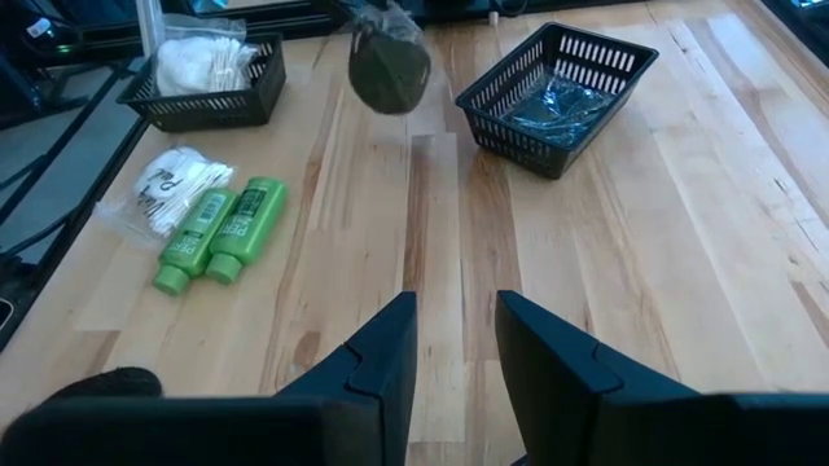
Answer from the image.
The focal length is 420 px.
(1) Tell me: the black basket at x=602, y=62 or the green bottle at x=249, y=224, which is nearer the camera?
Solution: The green bottle.
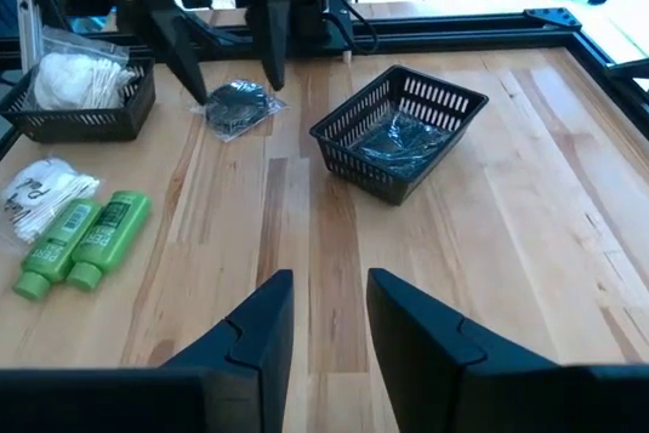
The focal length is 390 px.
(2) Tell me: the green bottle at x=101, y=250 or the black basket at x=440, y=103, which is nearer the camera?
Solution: The green bottle.
